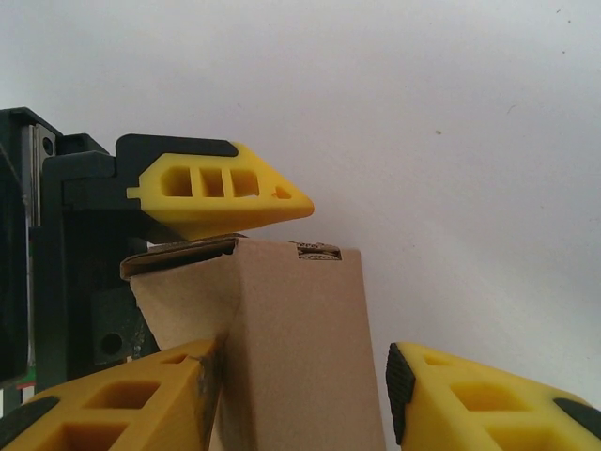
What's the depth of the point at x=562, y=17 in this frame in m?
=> 0.151
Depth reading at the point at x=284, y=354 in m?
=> 0.092
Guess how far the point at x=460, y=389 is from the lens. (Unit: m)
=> 0.071
